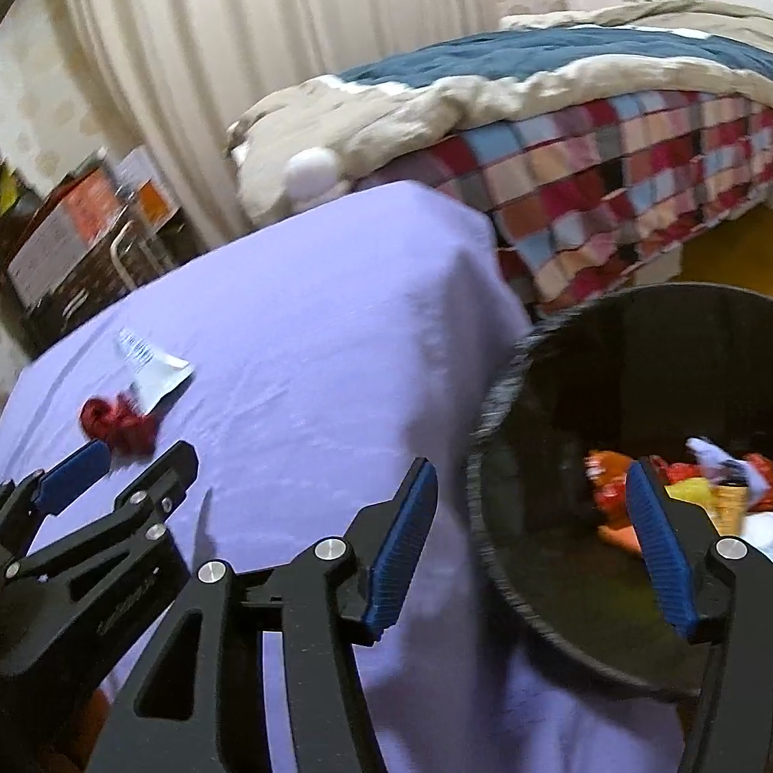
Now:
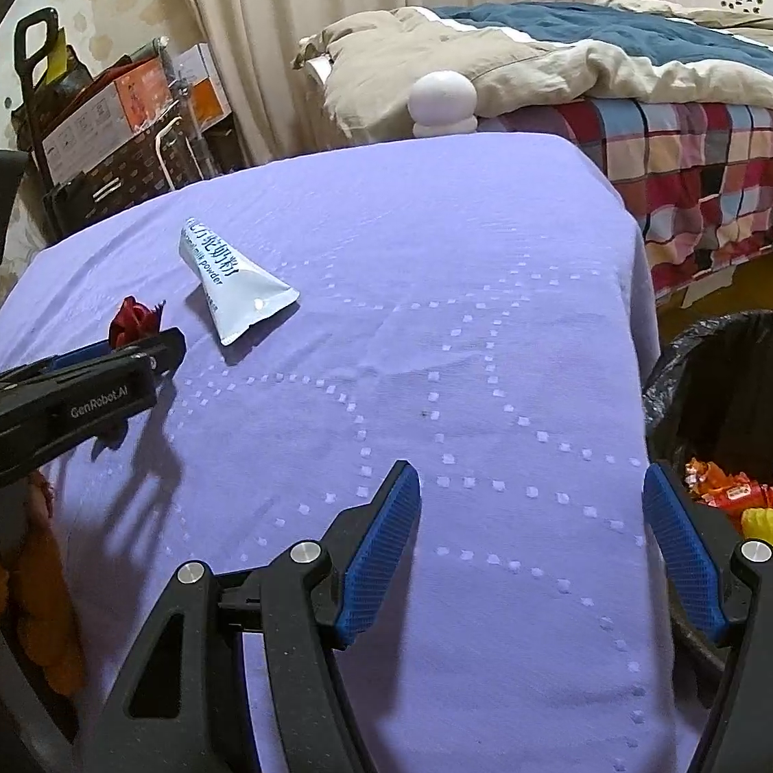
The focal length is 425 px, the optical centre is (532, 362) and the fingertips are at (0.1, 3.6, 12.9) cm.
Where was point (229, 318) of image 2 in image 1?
[147, 396]
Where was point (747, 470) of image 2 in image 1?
[660, 452]
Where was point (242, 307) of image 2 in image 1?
[153, 387]
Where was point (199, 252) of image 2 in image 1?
[125, 352]
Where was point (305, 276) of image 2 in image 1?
[199, 355]
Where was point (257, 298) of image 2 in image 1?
[163, 378]
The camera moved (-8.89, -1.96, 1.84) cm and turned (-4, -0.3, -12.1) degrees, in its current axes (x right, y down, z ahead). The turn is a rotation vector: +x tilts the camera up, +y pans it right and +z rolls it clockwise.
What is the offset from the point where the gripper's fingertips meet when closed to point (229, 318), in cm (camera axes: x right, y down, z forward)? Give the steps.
In image 1: (147, 396)
Lens distortion: too large to triangulate
Depth ≈ 15.4 cm
Right of the camera ≈ -13.6 cm
Down from the camera ≈ -2.0 cm
From the fingertips = (right, down, depth) - fingertips = (-13.6, -2.0, 15.4) - (0.1, 3.6, 12.9) = (-13.7, -5.6, 2.5) cm
Would the fingertips close on that exact spot? no
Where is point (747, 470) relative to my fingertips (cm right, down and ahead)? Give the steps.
In image 1: (660, 452)
Lens distortion: too large to triangulate
Depth ≈ 31.8 cm
Right of the camera ≈ 18.2 cm
Down from the camera ≈ 9.2 cm
From the fingertips = (right, down, depth) - fingertips = (18.2, 9.2, 31.8) - (0.1, 3.6, 12.9) = (18.1, 5.6, 18.9) cm
Would the fingertips close on that exact spot? no
